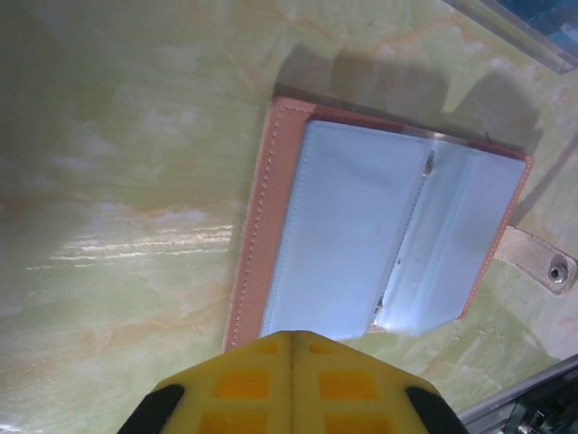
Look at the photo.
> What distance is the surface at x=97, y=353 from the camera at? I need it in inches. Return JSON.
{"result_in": 4.8}
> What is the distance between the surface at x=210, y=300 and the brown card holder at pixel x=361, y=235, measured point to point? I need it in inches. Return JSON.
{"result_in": 2.5}
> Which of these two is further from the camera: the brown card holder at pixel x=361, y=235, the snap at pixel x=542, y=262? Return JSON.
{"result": "snap"}
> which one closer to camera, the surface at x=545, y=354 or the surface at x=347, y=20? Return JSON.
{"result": "surface at x=347, y=20"}
